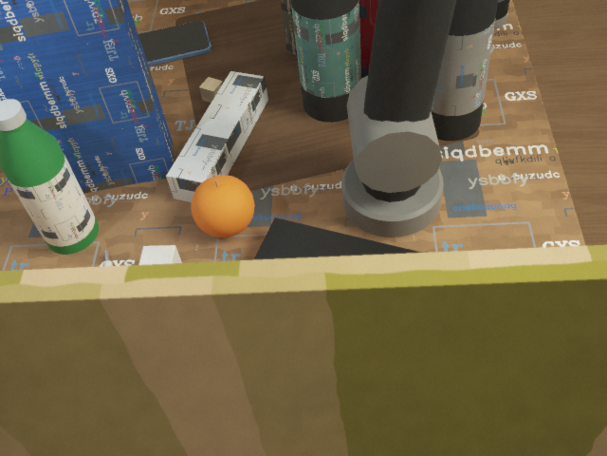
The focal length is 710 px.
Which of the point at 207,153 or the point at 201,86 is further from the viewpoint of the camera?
the point at 201,86

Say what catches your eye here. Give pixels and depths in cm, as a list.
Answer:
- box [219, 134]: 83.1 cm
- block [210, 88]: 91.3 cm
- bottle [45, 181]: 70.5 cm

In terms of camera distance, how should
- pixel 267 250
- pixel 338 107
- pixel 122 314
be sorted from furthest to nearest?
pixel 338 107, pixel 267 250, pixel 122 314

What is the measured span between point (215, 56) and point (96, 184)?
10.68 inches

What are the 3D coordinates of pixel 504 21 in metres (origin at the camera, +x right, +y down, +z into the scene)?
(0.275, -0.283, 0.973)

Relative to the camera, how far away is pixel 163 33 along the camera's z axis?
102.2 cm

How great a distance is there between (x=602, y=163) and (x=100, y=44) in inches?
67.66

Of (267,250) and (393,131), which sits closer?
(393,131)

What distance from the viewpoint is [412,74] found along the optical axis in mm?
620

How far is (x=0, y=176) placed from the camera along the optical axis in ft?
2.882

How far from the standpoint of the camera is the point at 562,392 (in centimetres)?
42.9

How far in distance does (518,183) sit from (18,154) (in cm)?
52.8

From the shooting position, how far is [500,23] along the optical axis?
0.969 m

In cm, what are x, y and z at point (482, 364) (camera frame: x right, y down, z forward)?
(10.2, 7.7, 40.3)

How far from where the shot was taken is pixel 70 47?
0.693 metres

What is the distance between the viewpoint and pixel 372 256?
356 mm

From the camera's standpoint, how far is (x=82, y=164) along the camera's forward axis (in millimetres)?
811

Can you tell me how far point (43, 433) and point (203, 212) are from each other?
12.20 inches
